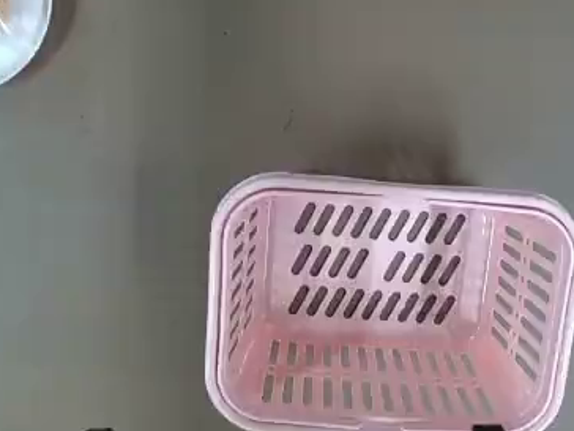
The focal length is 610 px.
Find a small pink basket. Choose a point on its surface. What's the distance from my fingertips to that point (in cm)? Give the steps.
Where the fingertips would meet: at (299, 430), depth ≈ 15.6 cm
Small pink basket: at (382, 311), depth ≈ 61.4 cm
Ahead = object depth - fingertip depth = 61.4 - 15.6 = 45.8 cm
Right of the fingertips ≈ 5.8 cm
Down from the fingertips ≈ 4.2 cm
Total distance = sqrt(ahead^2 + right^2 + down^2) = sqrt(45.8^2 + 5.8^2 + 4.2^2) = 46.4 cm
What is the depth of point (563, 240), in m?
0.458
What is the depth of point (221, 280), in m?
0.450
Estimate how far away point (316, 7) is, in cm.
55.6
